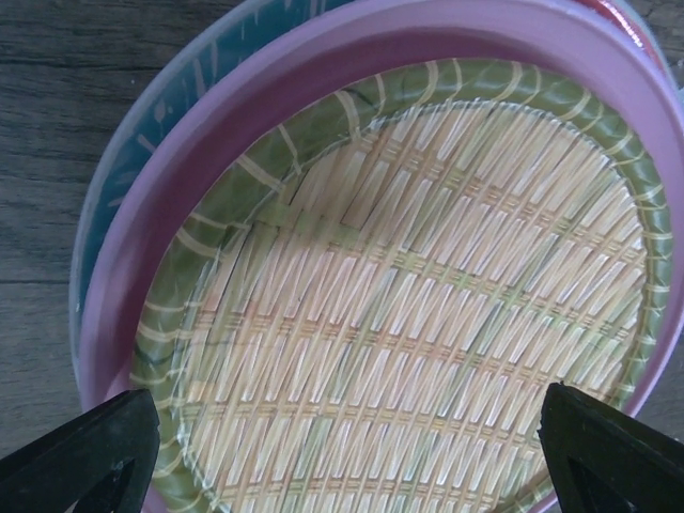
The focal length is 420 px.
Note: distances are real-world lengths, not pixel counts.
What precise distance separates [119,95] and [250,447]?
106 millimetres

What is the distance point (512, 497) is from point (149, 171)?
17.0cm

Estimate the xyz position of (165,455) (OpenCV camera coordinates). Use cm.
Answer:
(-4.7, 5.1, 10.9)

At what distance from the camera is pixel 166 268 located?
3.65 inches

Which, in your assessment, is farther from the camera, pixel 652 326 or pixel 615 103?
pixel 652 326

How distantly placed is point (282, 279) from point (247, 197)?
1.05 inches

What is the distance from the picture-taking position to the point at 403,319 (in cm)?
13.1

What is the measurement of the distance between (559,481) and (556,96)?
0.091 metres

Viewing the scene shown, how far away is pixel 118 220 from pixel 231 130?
32 millimetres

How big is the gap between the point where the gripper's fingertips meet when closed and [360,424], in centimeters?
4.8

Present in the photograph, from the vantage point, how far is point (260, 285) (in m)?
0.109

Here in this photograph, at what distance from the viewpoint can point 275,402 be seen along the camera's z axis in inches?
4.92

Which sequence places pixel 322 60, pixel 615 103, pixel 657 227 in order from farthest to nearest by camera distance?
pixel 657 227 > pixel 615 103 > pixel 322 60

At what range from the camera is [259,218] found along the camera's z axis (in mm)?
99

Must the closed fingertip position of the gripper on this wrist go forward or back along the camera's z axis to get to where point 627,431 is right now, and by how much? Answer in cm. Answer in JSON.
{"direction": "back", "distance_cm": 2.7}

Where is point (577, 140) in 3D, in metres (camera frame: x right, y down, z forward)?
(0.065, -0.033, 0.116)

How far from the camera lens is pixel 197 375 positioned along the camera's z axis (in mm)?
108

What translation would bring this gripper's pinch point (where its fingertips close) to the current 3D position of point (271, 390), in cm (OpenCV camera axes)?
(-2.2, 0.4, 2.8)

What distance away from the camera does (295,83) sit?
9.3 centimetres

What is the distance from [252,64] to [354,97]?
0.075 ft

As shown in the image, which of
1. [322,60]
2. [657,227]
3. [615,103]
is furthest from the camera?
[657,227]

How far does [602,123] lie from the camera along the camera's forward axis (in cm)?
11.4

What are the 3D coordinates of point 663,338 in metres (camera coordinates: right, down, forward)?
(0.121, 0.030, 0.157)

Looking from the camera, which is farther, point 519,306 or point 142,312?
point 519,306

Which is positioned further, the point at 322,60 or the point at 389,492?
the point at 389,492

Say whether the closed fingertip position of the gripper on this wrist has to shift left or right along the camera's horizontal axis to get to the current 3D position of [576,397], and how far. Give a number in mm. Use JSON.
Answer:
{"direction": "right", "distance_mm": 45}

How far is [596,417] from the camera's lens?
7.4cm
